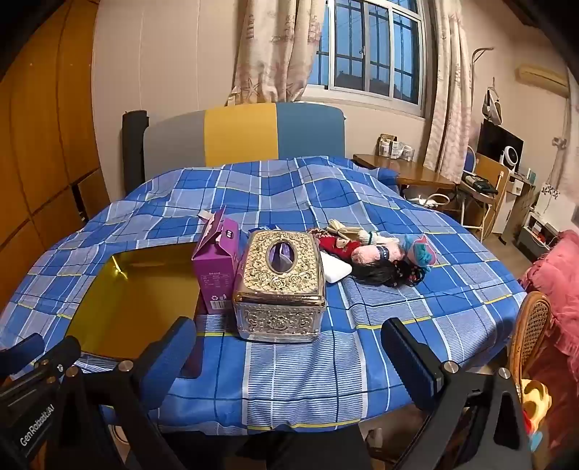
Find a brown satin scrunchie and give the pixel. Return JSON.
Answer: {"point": null}
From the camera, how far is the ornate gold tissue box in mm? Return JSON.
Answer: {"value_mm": 276}
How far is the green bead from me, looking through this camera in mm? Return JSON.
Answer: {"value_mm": null}
